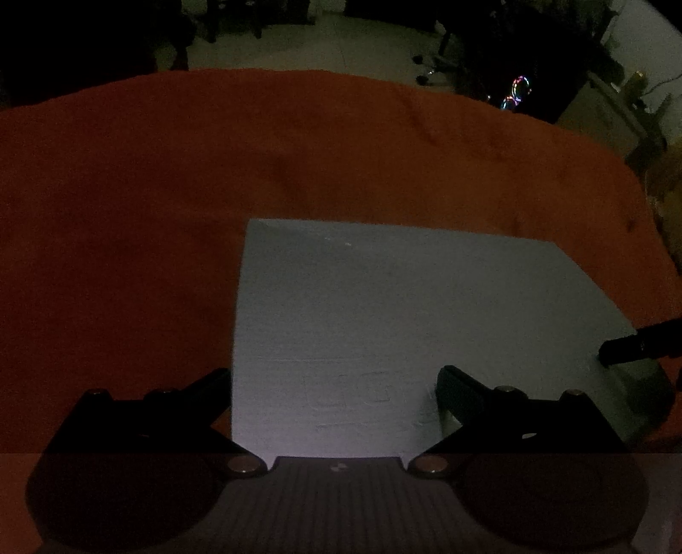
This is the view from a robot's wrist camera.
- 3D dist the pale grey board located at (383,332) to the orange-covered worktop located at (170,213): 10.9in
- d(the surface at (266,367), the surface at (406,115)): 18.9in
- estimated depth of the surface at (435,69): 61.4in
- closer to viewer the pale grey board located at (383,332) vs the orange-covered worktop located at (170,213): The pale grey board
- distance the surface at (318,35) to the surface at (390,175): 88.1in
- the surface at (322,31) to the surface at (273,41) straight line: 18.3in
- camera proximity the surface at (406,115) vs the surface at (266,367): The surface at (266,367)
